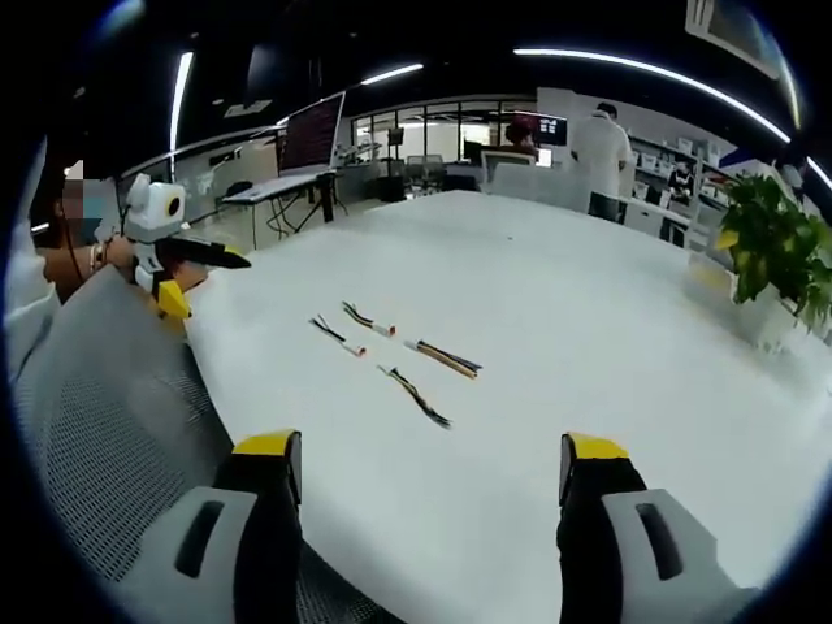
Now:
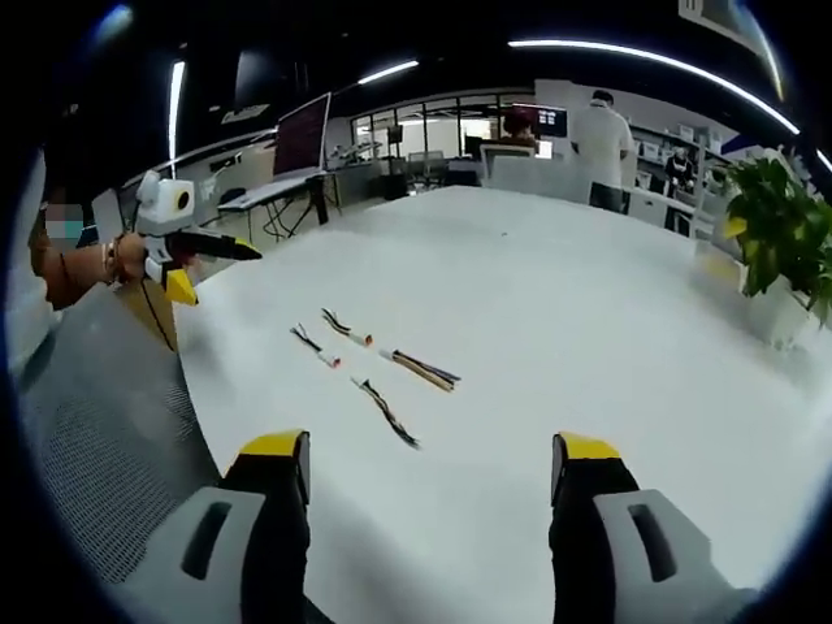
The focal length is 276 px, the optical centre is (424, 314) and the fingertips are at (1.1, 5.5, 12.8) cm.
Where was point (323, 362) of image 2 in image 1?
[347, 351]
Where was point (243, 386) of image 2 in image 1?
[264, 375]
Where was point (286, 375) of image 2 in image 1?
[309, 363]
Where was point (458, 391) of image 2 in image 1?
[480, 379]
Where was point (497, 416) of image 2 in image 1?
[518, 401]
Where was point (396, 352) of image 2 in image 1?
[420, 342]
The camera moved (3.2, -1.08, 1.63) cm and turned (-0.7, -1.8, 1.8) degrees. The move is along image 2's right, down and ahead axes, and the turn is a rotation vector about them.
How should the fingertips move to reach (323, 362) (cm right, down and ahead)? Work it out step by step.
Match in image 1: (347, 351)
Lens distortion: too large to triangulate
Depth ≈ 25.8 cm
Right of the camera ≈ -10.1 cm
Down from the camera ≈ 4.7 cm
From the fingertips = (right, down, depth) − fingertips = (-10.1, 4.7, 25.8) − (1.1, 5.5, 12.8) = (-11.2, -0.8, 13.0) cm
Is that point where the fingertips would close? no
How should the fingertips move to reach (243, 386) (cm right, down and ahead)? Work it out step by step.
Match in image 1: (264, 375)
Lens distortion: too large to triangulate
Depth ≈ 23.0 cm
Right of the camera ≈ -18.5 cm
Down from the camera ≈ 7.4 cm
From the fingertips = (right, down, depth) − fingertips = (-18.5, 7.4, 23.0) − (1.1, 5.5, 12.8) = (-19.6, 1.9, 10.2) cm
Is that point where the fingertips would close? no
